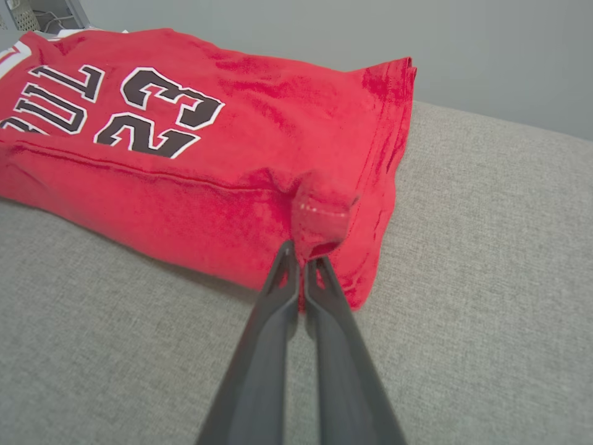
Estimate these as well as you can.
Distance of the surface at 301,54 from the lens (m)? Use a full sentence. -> Judging by eye, the surface at 301,54 is 0.503 m from the camera.
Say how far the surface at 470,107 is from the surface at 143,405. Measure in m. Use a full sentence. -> Going straight from the surface at 470,107 to the surface at 143,405 covers 0.538 m.
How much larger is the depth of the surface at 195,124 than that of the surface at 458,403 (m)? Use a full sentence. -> From the viewpoint, the surface at 195,124 is farther than the surface at 458,403 by approximately 0.084 m.
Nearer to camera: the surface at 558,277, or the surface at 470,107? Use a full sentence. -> Of the surface at 558,277 and the surface at 470,107, nearest the camera position is the surface at 558,277.
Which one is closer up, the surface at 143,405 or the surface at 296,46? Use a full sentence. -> Between the surface at 143,405 and the surface at 296,46, the one that comes first in depth is the surface at 143,405.
